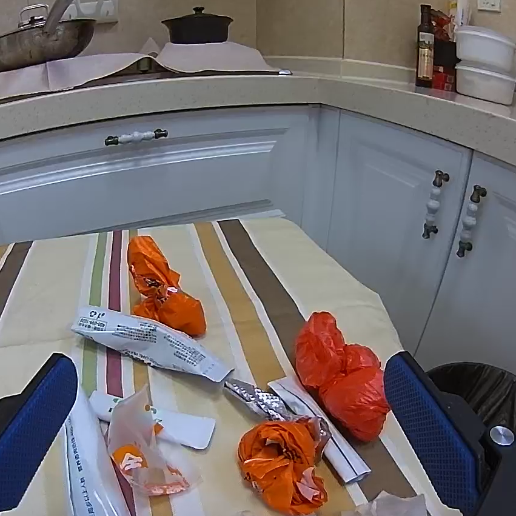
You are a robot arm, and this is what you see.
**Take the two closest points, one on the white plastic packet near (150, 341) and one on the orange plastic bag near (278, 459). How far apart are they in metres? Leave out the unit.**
0.062

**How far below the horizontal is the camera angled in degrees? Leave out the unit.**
30

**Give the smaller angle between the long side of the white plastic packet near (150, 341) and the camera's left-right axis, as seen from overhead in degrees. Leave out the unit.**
18

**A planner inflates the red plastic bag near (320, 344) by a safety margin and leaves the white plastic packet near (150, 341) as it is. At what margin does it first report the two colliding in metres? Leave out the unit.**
0.047

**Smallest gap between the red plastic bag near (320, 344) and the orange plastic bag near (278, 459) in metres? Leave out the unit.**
0.039

